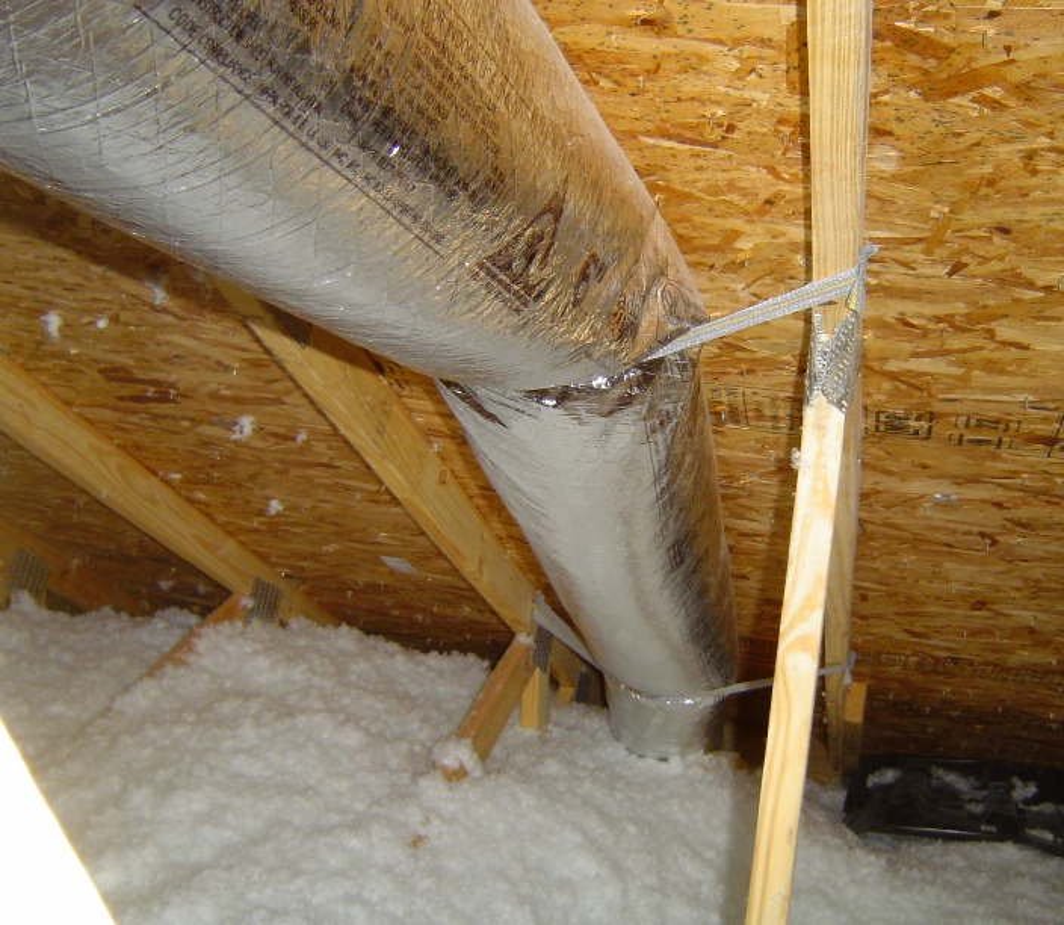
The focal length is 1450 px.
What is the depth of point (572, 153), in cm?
157.8
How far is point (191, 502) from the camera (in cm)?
292.0
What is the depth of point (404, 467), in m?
2.430
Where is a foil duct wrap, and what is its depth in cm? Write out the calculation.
Position in the image: (624, 532)
Edge pixels: (570, 387), (700, 747)
Span in the image = √((700 - 570)² + (747 - 387)²) = 383 px
Physical span ≈ 52.6 cm
Depth = focal length × physical span / span in the image = 1450 × 52.6 / 383 = 199.1 cm
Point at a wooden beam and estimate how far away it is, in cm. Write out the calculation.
Position in the image: (842, 584)
Edge pixels: (836, 771), (854, 384)
Span in the image = √((854 - 836)² + (771 - 384)²) = 387 px
Physical span ≈ 66.0 cm
Depth = focal length × physical span / span in the image = 1450 × 66.0 / 387 = 247.3 cm
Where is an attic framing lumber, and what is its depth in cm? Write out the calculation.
Position in the image: (393, 452)
Edge pixels: (221, 280), (529, 631)
Span in the image = √((529 - 221)² + (631 - 280)²) = 467 px
Physical span ≈ 77.9 cm
Depth = focal length × physical span / span in the image = 1450 × 77.9 / 467 = 241.9 cm
